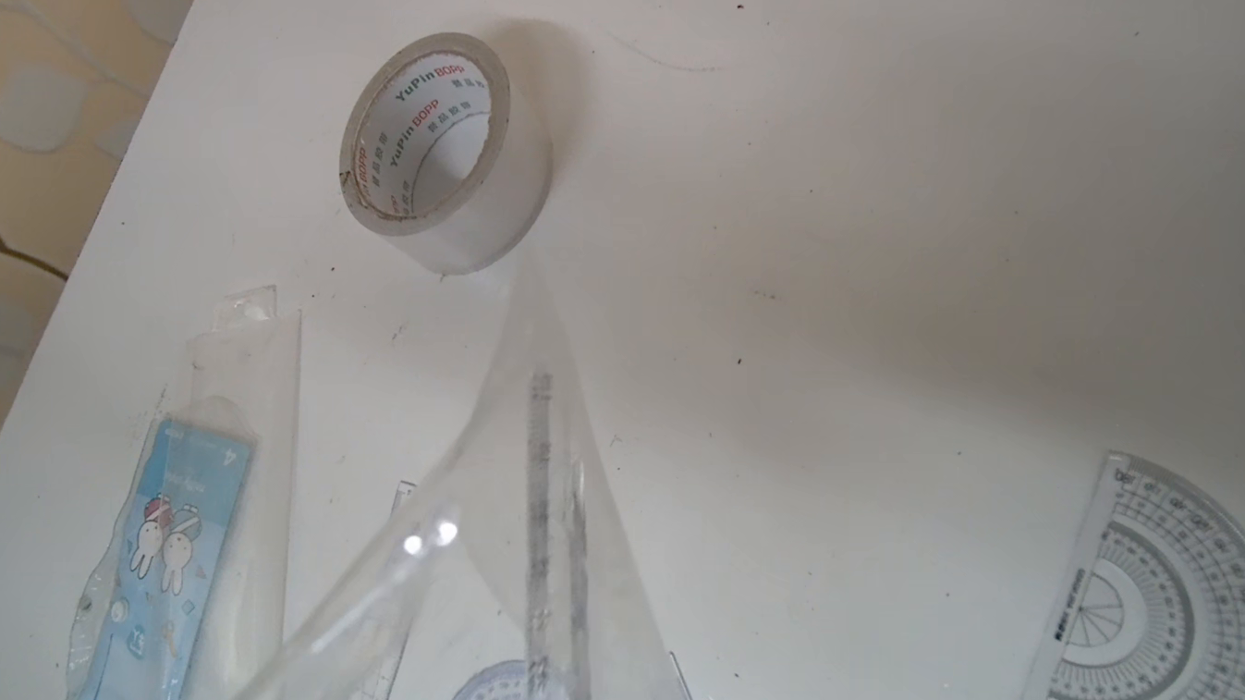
### 5 cm wide hole, the tape roll pass or not
Return a boolean.
False

### distance from camera to the tape roll in centimetres? Round it.
35 cm.

